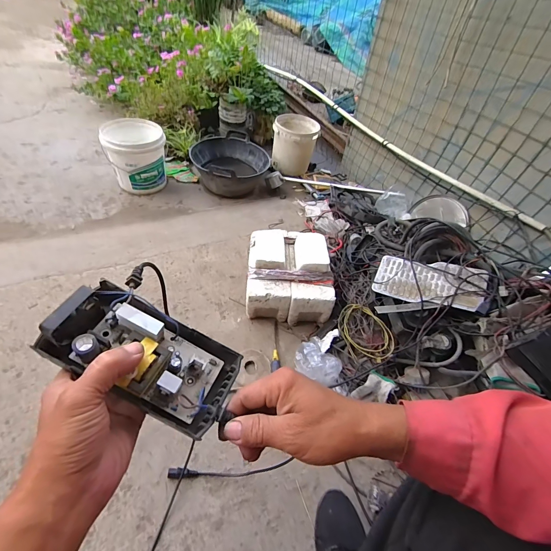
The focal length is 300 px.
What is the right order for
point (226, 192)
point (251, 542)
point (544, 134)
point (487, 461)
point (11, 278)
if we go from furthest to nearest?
1. point (226, 192)
2. point (11, 278)
3. point (544, 134)
4. point (251, 542)
5. point (487, 461)

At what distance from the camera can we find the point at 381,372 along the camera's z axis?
0.793 metres

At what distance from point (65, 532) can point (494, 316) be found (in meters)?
0.813

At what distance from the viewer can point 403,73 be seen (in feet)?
3.517

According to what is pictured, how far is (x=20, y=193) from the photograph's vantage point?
4.027ft

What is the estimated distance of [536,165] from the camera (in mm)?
737

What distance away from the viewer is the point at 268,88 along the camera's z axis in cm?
157.8

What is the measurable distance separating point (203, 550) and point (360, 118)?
149.6 centimetres

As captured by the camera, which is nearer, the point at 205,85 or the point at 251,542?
the point at 251,542

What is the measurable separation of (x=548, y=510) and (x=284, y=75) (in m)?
1.885

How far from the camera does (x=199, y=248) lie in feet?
3.586

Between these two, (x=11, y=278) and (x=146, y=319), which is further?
(x=11, y=278)

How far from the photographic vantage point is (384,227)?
1.088 meters

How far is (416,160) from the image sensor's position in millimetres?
1110

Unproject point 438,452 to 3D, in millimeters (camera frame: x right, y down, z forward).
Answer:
(130, 142, 238)

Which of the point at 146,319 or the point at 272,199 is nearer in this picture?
the point at 146,319

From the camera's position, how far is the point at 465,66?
0.882 meters

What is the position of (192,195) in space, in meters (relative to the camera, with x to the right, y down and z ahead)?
(-0.384, -0.371, 1.375)

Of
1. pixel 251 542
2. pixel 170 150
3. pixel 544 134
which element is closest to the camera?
pixel 251 542

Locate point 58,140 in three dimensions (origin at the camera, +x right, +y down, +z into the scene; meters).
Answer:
(-1.082, -0.675, 1.487)

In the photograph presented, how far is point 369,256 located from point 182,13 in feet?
6.691

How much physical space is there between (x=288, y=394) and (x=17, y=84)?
245.7 centimetres

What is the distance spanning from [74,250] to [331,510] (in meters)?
1.062
